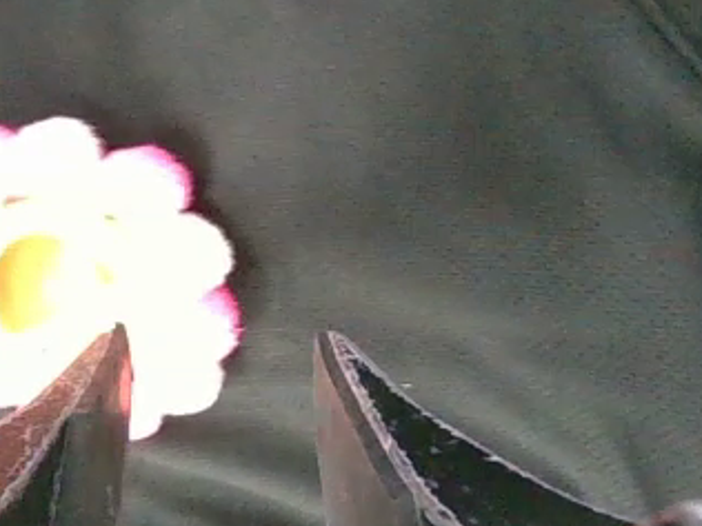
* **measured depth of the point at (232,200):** 16.5 cm
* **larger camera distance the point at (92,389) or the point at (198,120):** The point at (198,120)
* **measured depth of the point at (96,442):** 10.3 cm
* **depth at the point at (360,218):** 16.0 cm
